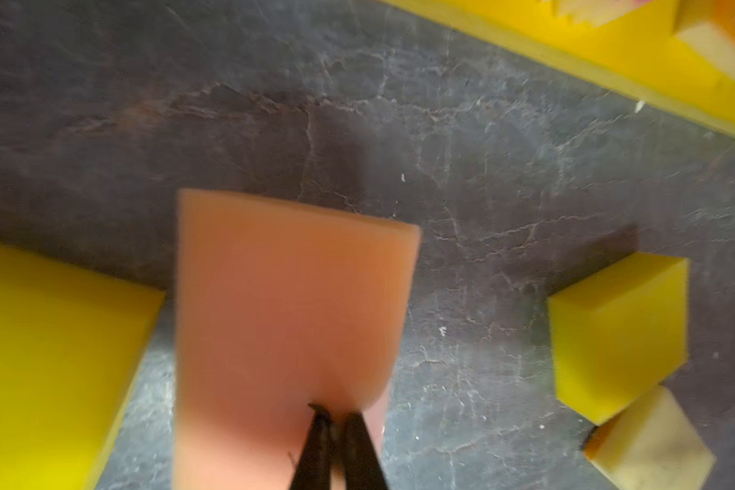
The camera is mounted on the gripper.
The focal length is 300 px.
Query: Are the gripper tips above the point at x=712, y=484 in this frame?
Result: Yes
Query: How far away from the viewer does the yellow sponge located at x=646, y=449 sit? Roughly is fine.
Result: ~8 inches
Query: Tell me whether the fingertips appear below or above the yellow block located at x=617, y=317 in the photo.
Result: Below
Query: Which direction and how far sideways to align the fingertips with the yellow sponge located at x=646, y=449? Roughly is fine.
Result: Right 8 inches
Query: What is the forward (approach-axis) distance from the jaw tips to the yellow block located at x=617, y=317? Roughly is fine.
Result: ~3 inches
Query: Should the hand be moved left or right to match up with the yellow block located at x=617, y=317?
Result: Right
